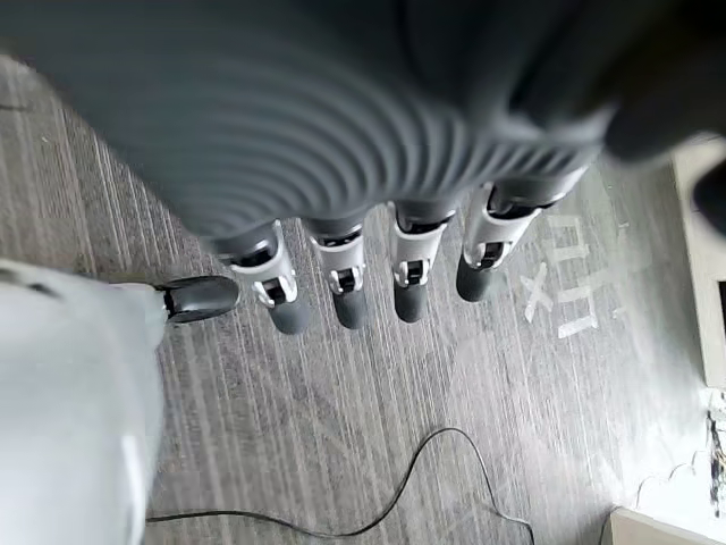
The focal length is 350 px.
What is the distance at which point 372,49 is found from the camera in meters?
0.048

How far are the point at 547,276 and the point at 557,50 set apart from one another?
1005 mm

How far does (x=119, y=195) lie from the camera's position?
0.550 meters

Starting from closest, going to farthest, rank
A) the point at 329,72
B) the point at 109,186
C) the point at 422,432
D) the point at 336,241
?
the point at 329,72 → the point at 336,241 → the point at 109,186 → the point at 422,432

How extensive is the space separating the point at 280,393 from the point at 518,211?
613mm

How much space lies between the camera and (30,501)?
156 millimetres

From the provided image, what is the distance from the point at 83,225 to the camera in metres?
0.523

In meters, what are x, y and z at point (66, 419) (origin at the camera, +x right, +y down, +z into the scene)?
(-0.155, 0.064, 0.181)

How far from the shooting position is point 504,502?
0.872m

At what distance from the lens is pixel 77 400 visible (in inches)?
7.48

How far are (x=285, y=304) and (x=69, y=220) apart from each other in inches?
21.76

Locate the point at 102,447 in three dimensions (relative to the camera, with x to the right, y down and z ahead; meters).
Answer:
(-0.153, 0.088, 0.203)

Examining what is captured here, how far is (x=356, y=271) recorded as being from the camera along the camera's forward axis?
150mm

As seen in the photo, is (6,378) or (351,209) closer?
(351,209)

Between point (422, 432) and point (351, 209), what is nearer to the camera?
point (351, 209)

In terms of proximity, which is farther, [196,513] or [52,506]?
[196,513]

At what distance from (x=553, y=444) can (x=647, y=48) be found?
1078 millimetres

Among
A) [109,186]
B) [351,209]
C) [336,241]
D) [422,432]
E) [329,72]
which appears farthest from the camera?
[422,432]

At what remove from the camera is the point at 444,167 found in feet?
0.223

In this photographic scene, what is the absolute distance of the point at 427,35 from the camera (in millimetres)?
49

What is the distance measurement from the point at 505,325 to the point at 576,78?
2.997 ft

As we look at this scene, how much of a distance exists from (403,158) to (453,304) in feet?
2.662

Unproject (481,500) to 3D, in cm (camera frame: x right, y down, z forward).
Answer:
(26.3, 49.3, 84.9)
